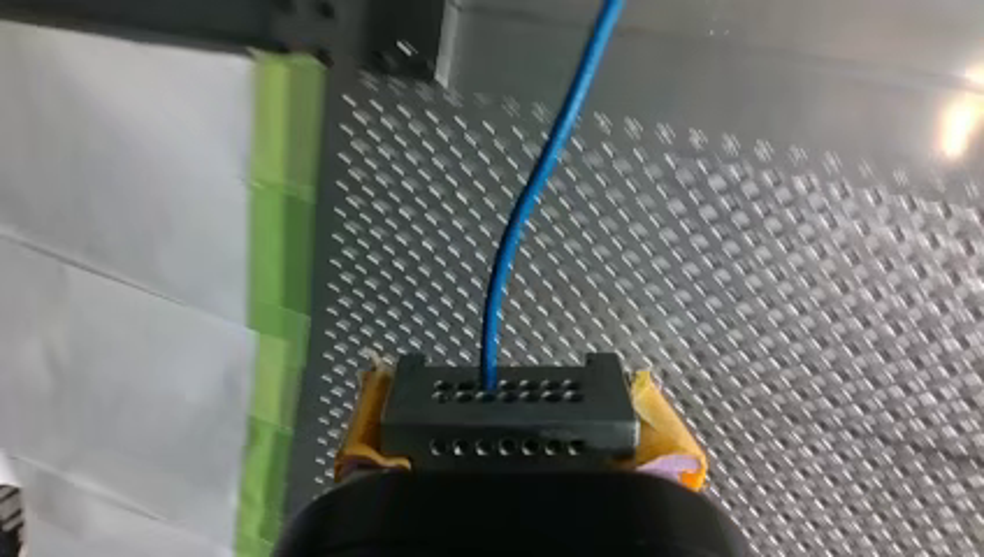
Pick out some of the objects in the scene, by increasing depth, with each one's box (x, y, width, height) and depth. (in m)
- textured metal plate: [292, 42, 692, 513]; 0.443 m
- green tape: [237, 53, 90, 504]; 0.484 m
- white paper sheet: [0, 21, 253, 302]; 0.537 m
- white paper sheet: [0, 241, 253, 314]; 0.630 m
- white paper sheet: [16, 462, 218, 95]; 0.723 m

